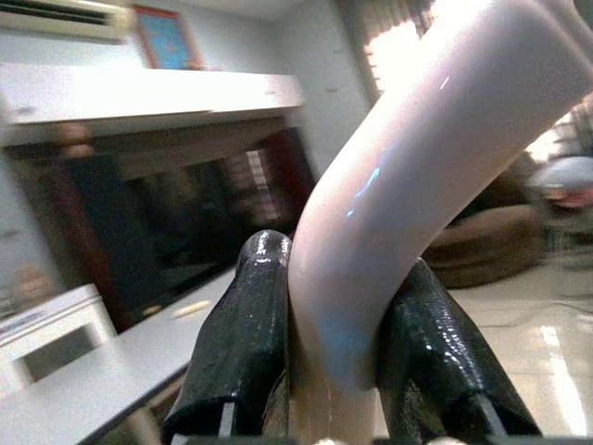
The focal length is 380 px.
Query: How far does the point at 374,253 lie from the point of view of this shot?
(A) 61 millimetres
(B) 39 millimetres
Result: (A)
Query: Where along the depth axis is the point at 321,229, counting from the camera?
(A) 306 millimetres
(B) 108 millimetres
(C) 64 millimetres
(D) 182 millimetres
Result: (C)
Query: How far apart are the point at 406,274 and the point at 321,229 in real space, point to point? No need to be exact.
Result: 18 millimetres.
